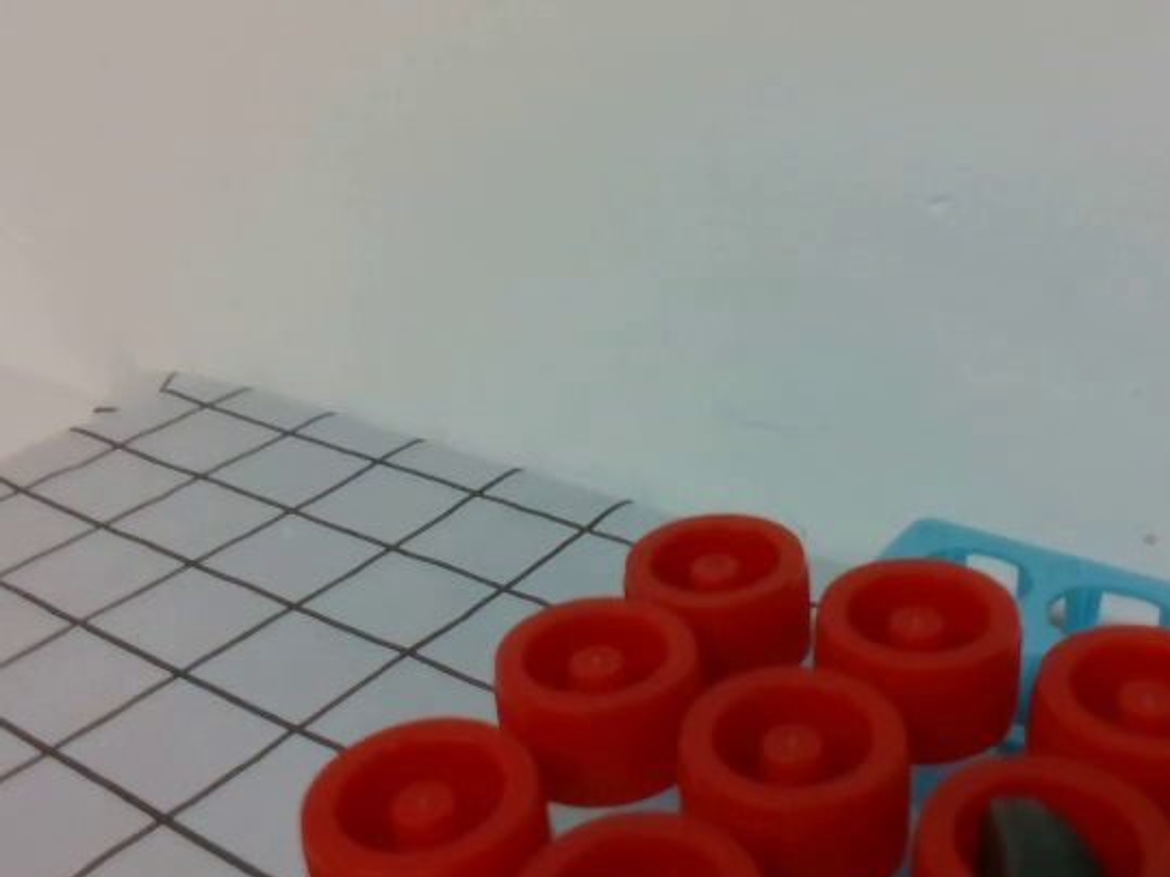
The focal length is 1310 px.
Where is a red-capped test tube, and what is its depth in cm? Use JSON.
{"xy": [600, 682], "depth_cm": 18.0}
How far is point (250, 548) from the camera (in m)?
0.41
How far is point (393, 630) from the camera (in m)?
0.37
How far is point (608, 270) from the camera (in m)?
0.37
